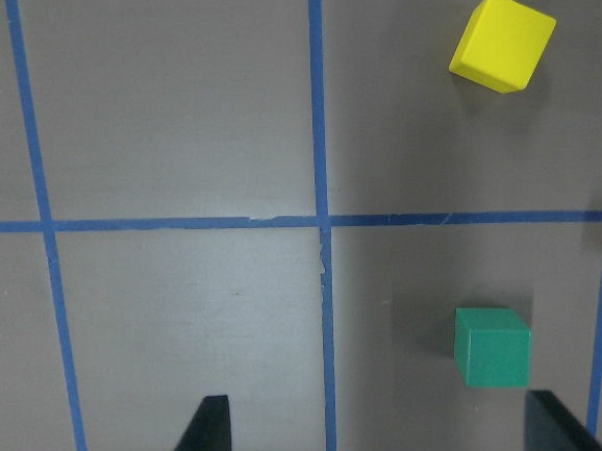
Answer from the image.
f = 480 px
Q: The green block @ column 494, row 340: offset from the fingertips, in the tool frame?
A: Right by 11.0 centimetres, down by 5.3 centimetres, forward by 21.5 centimetres
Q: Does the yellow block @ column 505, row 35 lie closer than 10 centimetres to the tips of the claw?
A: Nope
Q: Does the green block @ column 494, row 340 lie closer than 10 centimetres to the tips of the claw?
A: Nope
